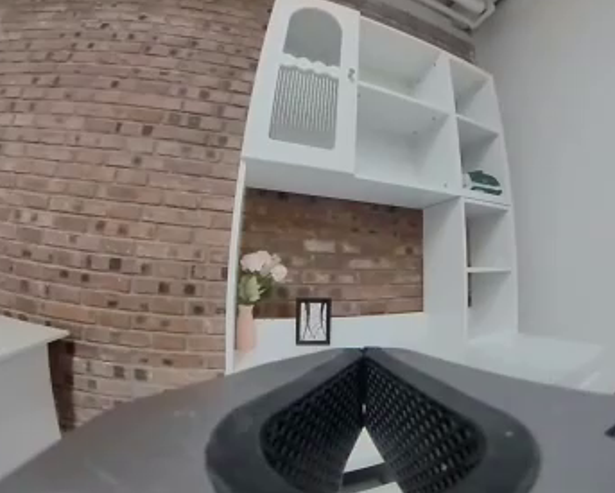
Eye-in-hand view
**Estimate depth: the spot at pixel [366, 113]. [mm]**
941 millimeters

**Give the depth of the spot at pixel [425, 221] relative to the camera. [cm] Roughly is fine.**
103 centimeters

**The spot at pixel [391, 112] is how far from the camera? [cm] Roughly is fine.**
91 centimeters

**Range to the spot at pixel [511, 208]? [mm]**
909 millimeters

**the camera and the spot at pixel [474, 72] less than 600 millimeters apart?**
No

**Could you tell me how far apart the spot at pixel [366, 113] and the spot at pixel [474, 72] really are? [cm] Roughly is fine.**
61 centimeters

